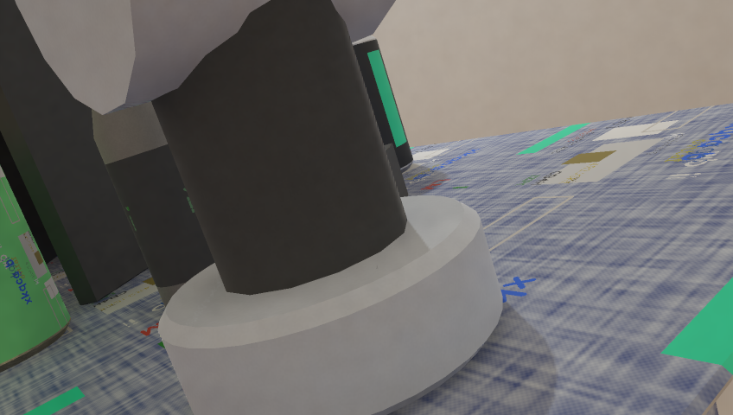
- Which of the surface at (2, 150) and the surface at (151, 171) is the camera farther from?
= surface at (2, 150)
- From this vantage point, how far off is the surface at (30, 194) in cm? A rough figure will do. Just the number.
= 36
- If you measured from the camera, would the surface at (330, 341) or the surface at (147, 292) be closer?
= surface at (330, 341)
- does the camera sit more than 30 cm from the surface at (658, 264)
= nope
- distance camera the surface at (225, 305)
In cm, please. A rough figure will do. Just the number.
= 17
